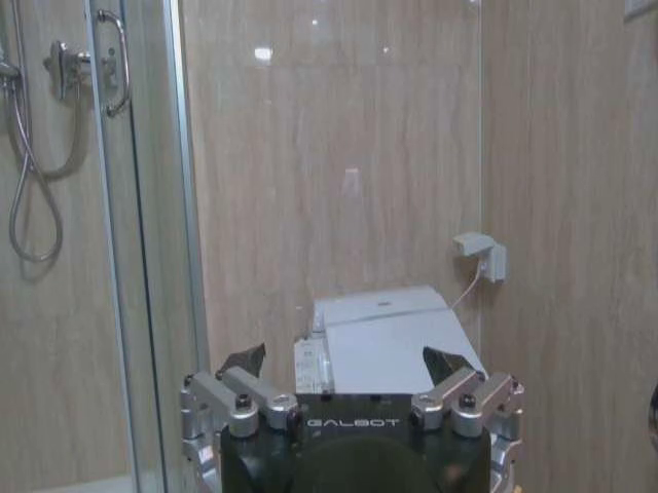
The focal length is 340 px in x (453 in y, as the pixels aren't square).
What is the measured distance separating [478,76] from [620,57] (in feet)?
1.753

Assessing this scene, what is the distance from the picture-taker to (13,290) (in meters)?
1.028

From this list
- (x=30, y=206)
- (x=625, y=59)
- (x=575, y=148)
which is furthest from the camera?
(x=30, y=206)

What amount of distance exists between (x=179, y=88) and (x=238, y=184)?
27.6 centimetres

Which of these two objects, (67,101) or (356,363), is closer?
(356,363)

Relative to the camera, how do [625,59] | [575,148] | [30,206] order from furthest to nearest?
[30,206]
[575,148]
[625,59]

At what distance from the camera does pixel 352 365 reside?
0.793 m

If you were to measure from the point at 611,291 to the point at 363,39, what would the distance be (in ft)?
2.968

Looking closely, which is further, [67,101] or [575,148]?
[67,101]

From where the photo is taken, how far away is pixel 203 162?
1.092m

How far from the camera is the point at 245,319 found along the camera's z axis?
115.8cm

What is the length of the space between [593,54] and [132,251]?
3.767 feet

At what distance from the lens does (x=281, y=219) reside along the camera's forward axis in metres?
1.147

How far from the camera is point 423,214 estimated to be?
4.024 ft

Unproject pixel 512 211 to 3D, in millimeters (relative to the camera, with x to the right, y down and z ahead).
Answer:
(594, -102, 1090)

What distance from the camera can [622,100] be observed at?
2.395 ft

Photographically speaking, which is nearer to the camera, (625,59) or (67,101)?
(625,59)

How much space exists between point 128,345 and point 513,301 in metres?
1.129

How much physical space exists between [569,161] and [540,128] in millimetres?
131

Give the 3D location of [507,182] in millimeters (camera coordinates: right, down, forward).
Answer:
(589, -176, 1112)

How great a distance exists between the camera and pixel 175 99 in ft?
3.309

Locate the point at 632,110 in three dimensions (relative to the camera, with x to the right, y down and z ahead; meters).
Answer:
(0.647, -0.229, 0.709)

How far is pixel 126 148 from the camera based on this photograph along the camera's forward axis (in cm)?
76.2
